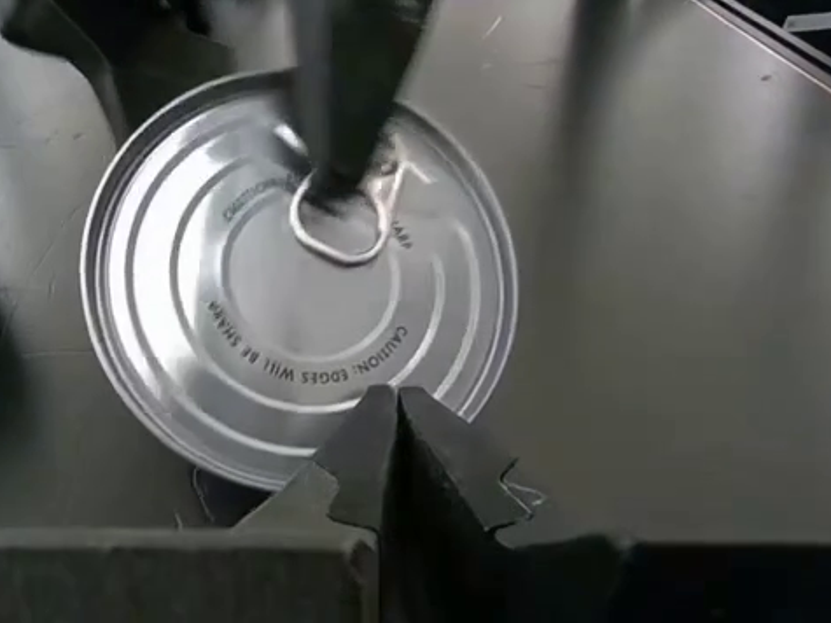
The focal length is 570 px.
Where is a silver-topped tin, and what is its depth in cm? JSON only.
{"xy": [247, 333], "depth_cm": 11.1}
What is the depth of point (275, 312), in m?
0.113
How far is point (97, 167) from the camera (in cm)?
23.4
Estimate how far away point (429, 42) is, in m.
0.301
